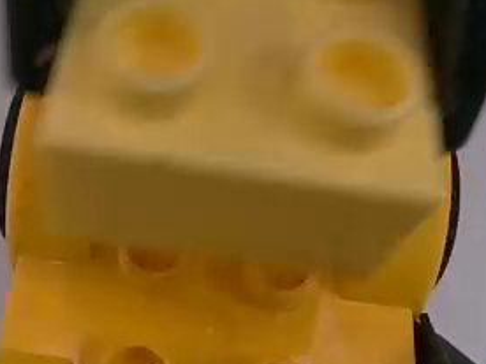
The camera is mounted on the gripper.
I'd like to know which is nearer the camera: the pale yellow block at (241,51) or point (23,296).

the pale yellow block at (241,51)

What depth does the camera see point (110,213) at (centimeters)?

7 centimeters, roughly.

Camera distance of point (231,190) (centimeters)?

Close to 6 centimeters.

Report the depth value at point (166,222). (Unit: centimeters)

Roughly 7 centimeters.

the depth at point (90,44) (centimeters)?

Estimated at 6 centimeters.

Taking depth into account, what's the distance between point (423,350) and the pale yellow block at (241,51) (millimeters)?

Close to 49 millimeters.

